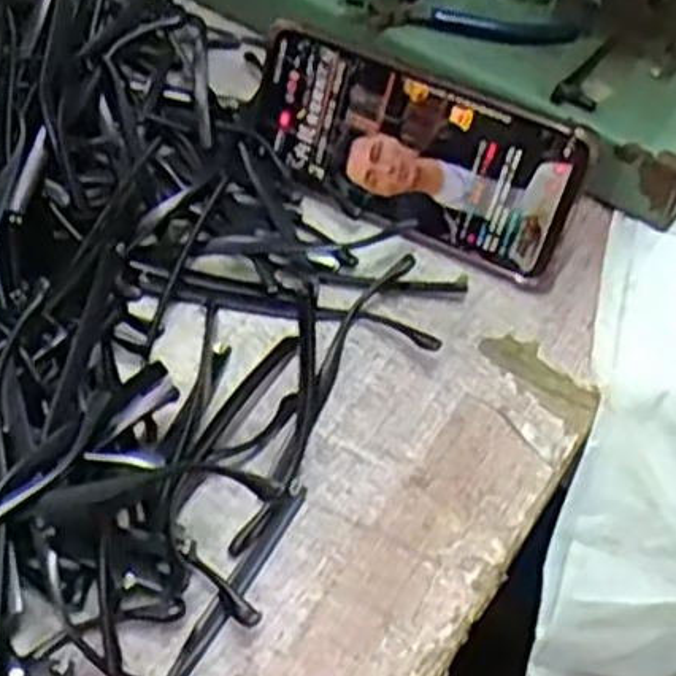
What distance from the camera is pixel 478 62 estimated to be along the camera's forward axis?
0.554 m

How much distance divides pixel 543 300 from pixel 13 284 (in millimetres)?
241

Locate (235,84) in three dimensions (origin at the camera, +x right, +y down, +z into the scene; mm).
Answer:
(-59, -145, 596)

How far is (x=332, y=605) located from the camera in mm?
382

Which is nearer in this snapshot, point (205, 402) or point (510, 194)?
point (205, 402)

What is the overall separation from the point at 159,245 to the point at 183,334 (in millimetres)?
51

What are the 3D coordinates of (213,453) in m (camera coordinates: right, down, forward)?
(-0.050, 0.046, 0.413)

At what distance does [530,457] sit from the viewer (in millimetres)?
433

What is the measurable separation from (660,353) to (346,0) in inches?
10.07

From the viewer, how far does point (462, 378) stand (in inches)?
18.05

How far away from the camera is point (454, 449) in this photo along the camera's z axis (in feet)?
1.421

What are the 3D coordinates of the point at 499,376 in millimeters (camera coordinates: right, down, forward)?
(72, 17, 461)

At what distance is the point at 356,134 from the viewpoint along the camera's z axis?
19.81 inches

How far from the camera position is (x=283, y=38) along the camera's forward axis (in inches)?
19.60

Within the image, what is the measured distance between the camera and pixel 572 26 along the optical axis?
56.3 centimetres

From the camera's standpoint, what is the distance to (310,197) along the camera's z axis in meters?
0.520

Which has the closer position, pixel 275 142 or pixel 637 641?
pixel 637 641

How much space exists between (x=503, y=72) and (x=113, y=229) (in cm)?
22.4

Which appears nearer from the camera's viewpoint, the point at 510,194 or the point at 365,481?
the point at 365,481

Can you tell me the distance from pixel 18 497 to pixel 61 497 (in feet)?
0.049

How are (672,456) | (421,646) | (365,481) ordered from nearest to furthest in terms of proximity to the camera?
1. (421,646)
2. (365,481)
3. (672,456)

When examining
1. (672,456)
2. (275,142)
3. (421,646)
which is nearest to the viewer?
(421,646)
